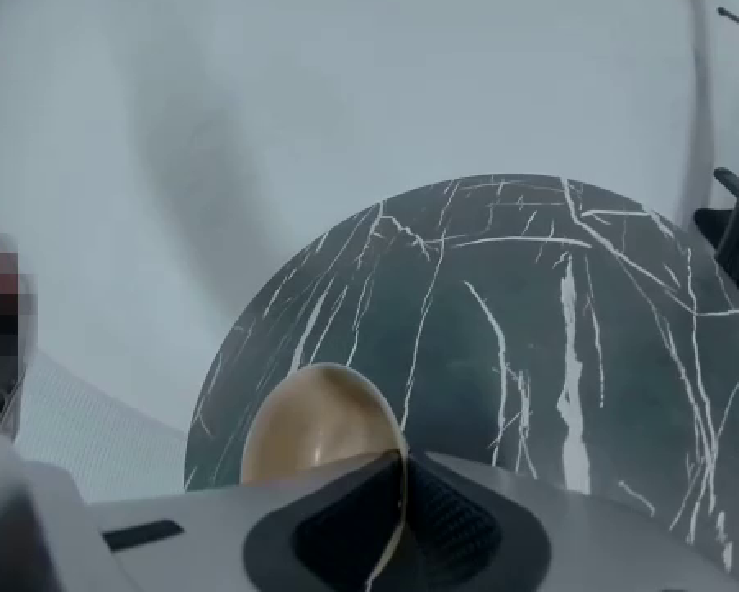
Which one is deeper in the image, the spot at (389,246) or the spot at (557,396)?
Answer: The spot at (389,246).
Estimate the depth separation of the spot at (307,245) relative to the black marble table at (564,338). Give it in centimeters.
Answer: 42.8 centimeters.
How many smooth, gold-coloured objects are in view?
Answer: There is one gold-coloured object.
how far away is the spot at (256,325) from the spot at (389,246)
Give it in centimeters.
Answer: 28.5 centimeters.
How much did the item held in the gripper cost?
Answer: Can't tell from the photo.
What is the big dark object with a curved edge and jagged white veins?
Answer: It is a round table with a marble-look top.
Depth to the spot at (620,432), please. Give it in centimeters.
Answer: 10.9 centimeters.
